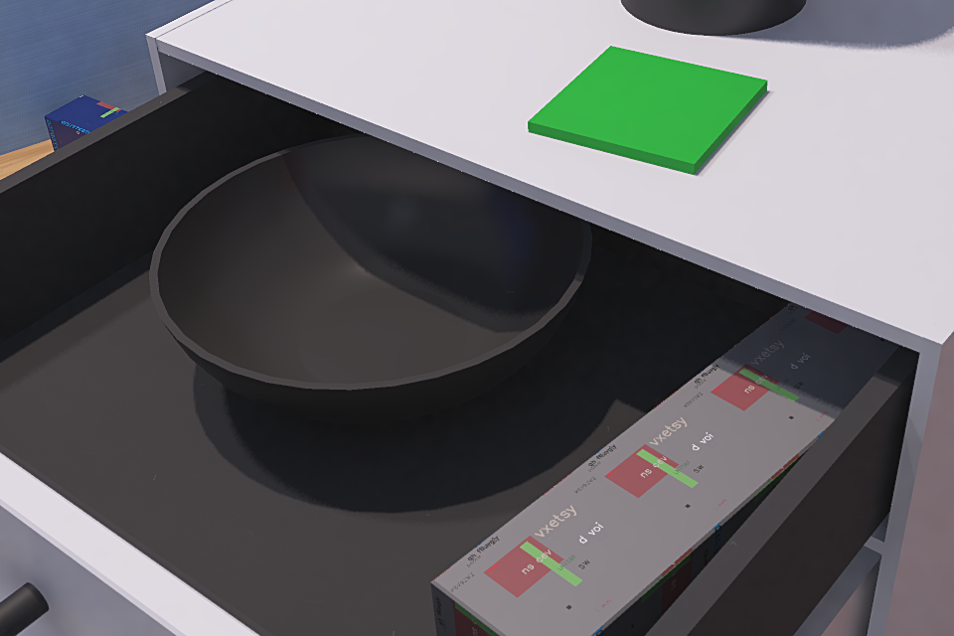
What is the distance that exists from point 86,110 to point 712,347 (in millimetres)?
775

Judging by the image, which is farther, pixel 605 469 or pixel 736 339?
pixel 736 339

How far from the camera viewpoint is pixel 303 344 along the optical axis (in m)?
0.52

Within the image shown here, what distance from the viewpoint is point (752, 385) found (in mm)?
433

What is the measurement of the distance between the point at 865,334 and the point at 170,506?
0.784 feet

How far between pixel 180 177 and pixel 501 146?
169 millimetres

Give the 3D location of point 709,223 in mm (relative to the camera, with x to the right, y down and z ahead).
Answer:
(73, -30, 428)

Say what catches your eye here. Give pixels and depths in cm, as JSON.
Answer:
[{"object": "bowl", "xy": [364, 281], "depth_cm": 54.3}]

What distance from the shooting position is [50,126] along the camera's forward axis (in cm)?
113.5

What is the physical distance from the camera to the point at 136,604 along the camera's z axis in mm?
330

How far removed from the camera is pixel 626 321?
521 millimetres

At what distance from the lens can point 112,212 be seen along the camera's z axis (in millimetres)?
553

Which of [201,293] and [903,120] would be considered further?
[201,293]

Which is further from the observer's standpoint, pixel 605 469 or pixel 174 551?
pixel 174 551

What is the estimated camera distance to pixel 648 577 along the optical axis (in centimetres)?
37.4

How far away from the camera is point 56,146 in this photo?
1.15m

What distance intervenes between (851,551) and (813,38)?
20.6 cm

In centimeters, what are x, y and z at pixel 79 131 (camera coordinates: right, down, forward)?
(-32.6, -15.3, 111.1)
